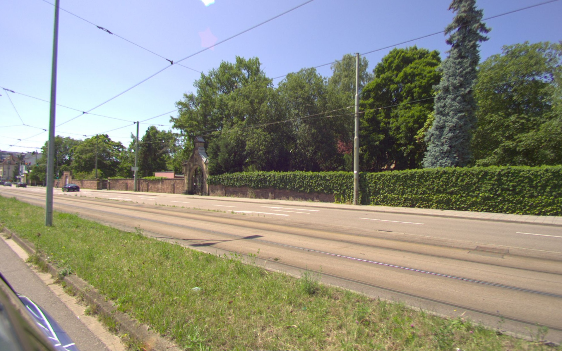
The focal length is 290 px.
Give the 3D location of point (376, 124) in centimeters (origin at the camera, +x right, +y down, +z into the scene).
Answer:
(1293, -632, 3779)

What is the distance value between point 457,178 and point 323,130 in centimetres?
1541

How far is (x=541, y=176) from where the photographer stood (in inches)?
569

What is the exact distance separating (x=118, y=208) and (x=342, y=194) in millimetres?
14998

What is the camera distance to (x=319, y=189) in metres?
22.8

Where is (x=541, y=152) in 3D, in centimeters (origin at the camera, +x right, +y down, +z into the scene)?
(1710, -136, 1883)

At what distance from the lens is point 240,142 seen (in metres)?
32.1

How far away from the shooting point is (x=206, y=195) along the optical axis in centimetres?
3238

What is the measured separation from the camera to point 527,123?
20.8m

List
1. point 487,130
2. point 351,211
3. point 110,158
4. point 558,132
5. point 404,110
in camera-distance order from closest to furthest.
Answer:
point 351,211
point 558,132
point 487,130
point 404,110
point 110,158

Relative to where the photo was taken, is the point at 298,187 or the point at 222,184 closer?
the point at 298,187

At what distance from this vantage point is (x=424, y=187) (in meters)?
17.9

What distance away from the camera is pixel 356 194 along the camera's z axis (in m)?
20.4

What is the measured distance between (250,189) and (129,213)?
567 inches

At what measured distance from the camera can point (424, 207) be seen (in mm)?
17597

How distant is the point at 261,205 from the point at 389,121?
86.9 ft

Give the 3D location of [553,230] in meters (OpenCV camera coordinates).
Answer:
(9.53, 1.88, 10.06)

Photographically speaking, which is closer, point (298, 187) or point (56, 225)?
point (56, 225)

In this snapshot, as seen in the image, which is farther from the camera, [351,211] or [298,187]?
[298,187]

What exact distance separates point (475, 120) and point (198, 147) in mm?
26759

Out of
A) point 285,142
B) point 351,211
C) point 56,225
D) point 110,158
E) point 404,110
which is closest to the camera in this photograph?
point 56,225

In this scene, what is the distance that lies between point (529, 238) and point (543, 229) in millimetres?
2517

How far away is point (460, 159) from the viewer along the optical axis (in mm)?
18163
